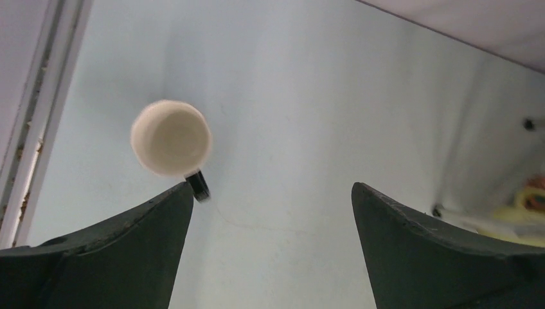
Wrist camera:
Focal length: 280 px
measured depth of the point at [249, 64]: 42.1 cm
depth of the point at [125, 152]: 38.8 cm
depth excess of the point at [532, 113] over the point at [160, 275]: 42.1 cm
viewer distance to the point at [360, 193]: 13.6 cm
distance between the point at [532, 113] and the point at [407, 242]: 64.4 cm
the point at [407, 242] depth (from camera): 8.7 cm
estimated 3D distance, the point at [360, 193] to the point at [249, 64]: 33.6 cm
